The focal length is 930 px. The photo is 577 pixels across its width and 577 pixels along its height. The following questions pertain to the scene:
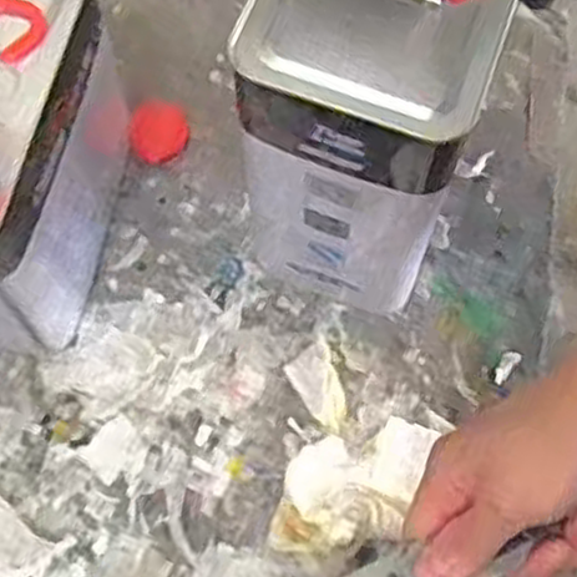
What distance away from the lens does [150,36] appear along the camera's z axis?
66.3cm

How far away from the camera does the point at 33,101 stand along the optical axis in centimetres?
46.2

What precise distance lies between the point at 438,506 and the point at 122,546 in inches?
8.19

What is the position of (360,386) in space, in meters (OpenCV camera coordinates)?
(0.045, 0.059, 0.588)

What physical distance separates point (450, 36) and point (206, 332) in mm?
286

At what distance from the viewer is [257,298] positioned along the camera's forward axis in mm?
607

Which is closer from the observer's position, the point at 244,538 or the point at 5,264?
the point at 5,264

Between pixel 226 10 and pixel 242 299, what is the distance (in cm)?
22.8

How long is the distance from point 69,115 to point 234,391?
0.204 meters

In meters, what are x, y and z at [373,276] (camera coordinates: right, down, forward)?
(0.055, -0.009, 0.609)

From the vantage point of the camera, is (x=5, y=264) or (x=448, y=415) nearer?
(x=5, y=264)

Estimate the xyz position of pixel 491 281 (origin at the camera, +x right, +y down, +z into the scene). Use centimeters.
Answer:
(13.4, -0.5, 61.3)

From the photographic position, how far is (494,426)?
1.403ft

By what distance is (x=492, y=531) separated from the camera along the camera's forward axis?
41.1 centimetres

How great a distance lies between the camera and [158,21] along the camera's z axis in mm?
667

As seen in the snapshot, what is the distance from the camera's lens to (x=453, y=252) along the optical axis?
61.7cm

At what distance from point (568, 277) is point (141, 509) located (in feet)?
2.343

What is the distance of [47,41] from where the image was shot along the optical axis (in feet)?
1.519

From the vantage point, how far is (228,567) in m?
0.559

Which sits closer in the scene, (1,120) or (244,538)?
(1,120)

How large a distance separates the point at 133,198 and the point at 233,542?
0.224 m
